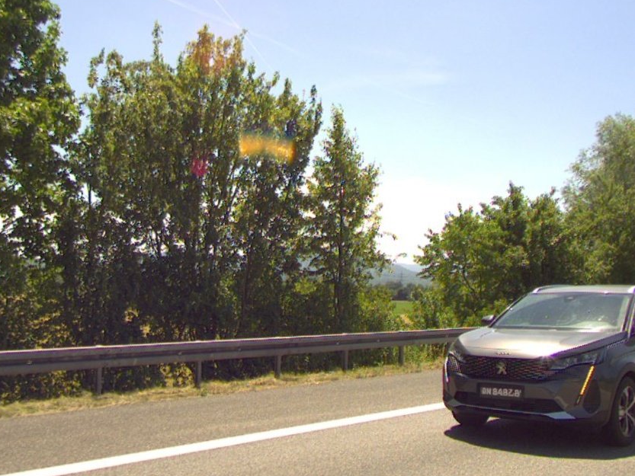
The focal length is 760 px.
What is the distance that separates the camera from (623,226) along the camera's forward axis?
3625 cm

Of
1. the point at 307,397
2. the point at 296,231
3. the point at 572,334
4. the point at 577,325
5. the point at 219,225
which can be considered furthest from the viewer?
the point at 296,231

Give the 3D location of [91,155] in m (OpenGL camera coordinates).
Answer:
(-4.35, 1.55, -14.23)

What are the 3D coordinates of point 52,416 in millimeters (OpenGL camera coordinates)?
(-3173, -2064, -8652)

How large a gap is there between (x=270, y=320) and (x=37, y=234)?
5.77m

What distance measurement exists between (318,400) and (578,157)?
1359 inches

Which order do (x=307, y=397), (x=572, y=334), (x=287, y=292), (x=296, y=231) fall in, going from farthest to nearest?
(x=287, y=292) → (x=296, y=231) → (x=307, y=397) → (x=572, y=334)

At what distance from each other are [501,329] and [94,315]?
26.3 feet

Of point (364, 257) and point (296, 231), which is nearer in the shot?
point (296, 231)

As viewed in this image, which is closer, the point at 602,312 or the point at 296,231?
the point at 602,312

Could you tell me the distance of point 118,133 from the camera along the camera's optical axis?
14180 millimetres

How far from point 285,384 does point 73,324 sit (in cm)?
434

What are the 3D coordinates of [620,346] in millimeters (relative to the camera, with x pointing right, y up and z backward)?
(2945, -1055, -8134)

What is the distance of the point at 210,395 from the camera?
35.1 ft

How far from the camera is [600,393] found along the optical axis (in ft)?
26.2

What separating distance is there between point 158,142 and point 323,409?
6.64 meters

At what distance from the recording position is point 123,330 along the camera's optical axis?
566 inches

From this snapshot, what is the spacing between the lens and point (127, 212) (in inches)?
587

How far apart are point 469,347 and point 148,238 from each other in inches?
409

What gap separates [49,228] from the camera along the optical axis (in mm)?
14165

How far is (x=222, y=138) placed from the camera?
729 inches

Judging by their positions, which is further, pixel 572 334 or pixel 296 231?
pixel 296 231

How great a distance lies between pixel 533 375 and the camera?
8.22 metres
